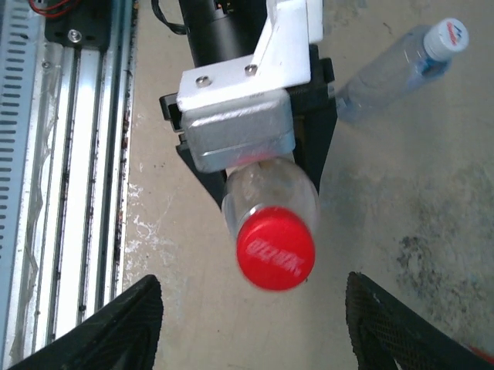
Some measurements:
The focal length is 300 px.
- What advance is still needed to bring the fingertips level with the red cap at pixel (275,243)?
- Approx. 0.018 m.
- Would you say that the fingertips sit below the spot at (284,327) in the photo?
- No.
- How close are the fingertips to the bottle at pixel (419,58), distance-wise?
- Approx. 0.287 m.
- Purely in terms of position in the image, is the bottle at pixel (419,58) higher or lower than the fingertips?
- Higher.
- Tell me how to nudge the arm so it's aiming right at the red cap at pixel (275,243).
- Right by 0.008 m, up by 0.003 m.
